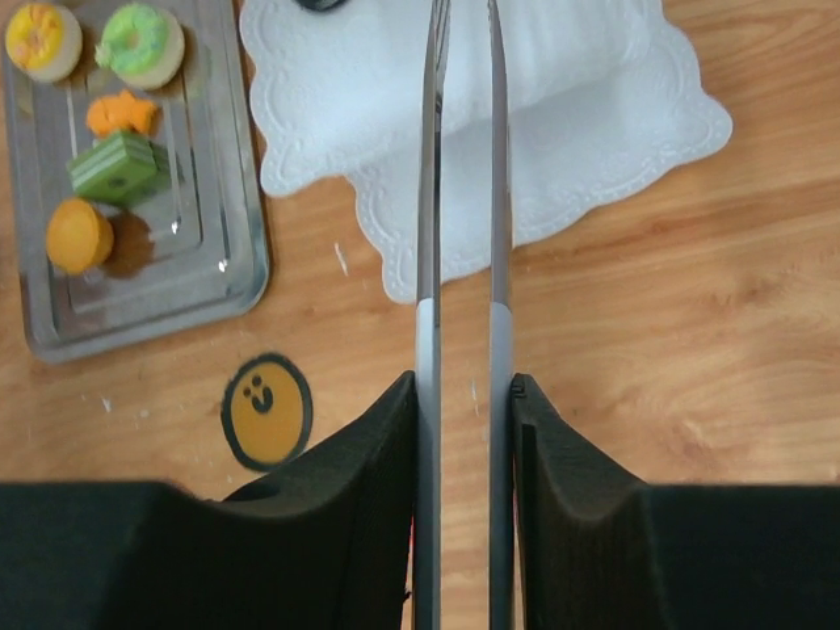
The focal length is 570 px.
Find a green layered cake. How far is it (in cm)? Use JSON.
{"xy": [120, 171], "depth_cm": 46.3}
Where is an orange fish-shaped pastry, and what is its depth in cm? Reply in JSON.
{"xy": [120, 112], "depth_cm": 48.1}
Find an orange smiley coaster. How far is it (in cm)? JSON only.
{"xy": [267, 399], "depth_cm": 43.6}
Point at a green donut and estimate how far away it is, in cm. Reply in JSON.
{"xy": [135, 32], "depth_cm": 46.4}
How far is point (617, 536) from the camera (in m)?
0.041
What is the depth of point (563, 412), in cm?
37.4
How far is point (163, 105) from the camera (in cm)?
49.1
